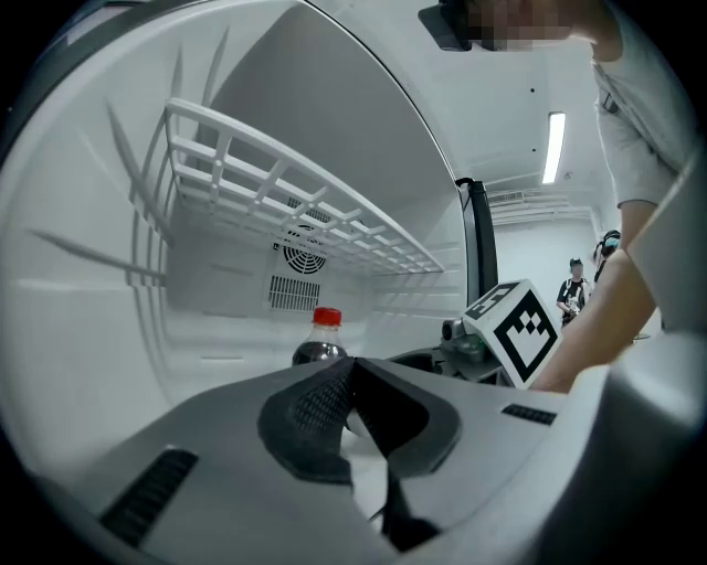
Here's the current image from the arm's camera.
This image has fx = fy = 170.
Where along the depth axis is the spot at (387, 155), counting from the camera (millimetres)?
220 mm
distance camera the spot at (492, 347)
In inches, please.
3.9 in
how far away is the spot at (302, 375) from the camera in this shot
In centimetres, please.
8.0 cm
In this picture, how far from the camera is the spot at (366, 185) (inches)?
11.6 in
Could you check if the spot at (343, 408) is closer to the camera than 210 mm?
yep
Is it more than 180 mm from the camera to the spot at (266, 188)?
nope
